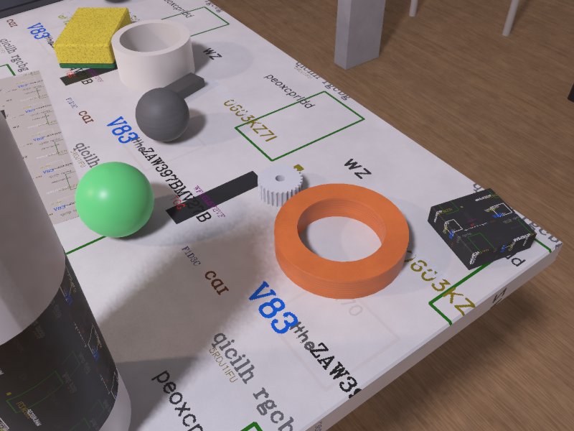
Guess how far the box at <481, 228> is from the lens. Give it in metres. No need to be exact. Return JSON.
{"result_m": 0.47}
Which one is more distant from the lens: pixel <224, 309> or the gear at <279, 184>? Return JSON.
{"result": "gear at <279, 184>"}
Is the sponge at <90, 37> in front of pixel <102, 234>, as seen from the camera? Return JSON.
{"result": false}
